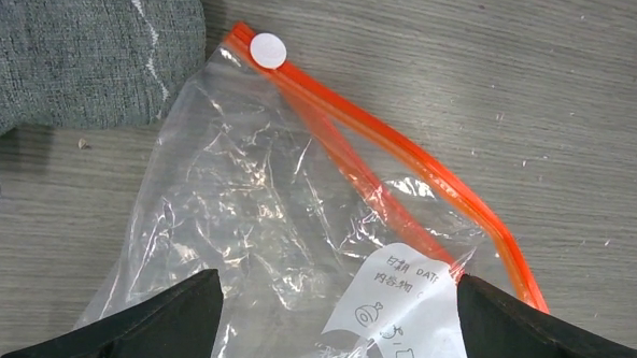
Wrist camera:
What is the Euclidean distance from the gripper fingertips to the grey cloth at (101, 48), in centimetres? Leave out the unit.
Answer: 12.7
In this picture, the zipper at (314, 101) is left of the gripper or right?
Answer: left
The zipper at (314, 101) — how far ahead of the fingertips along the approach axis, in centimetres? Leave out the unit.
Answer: 9.6
